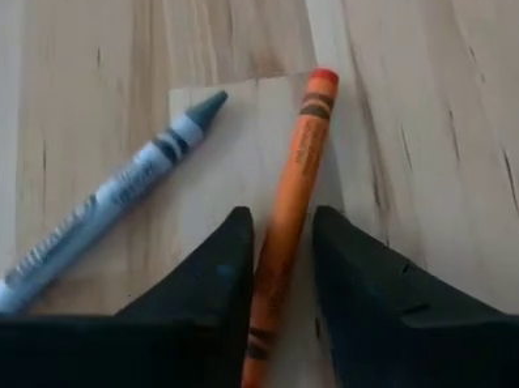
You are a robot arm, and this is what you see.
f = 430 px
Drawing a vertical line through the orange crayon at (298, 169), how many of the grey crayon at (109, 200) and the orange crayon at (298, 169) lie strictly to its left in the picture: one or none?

one

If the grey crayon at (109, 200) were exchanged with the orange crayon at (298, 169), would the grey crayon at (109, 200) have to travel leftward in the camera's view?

no

